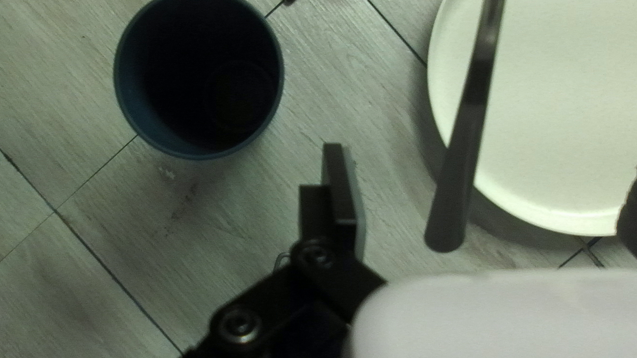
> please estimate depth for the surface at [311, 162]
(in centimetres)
Measured from the camera, the surface at [311, 162] is 40.2 cm away.
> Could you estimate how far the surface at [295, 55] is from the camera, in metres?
The surface at [295, 55] has a depth from the camera of 0.396 m.
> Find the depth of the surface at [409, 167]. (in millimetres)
The estimated depth of the surface at [409, 167] from the camera is 404 mm.
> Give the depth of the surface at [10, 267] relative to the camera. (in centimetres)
Relative to the camera, the surface at [10, 267] sits at a depth of 40.9 cm.
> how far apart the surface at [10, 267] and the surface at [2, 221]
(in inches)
The surface at [10, 267] and the surface at [2, 221] sit about 1.6 in from each other.
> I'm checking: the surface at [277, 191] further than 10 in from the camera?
yep
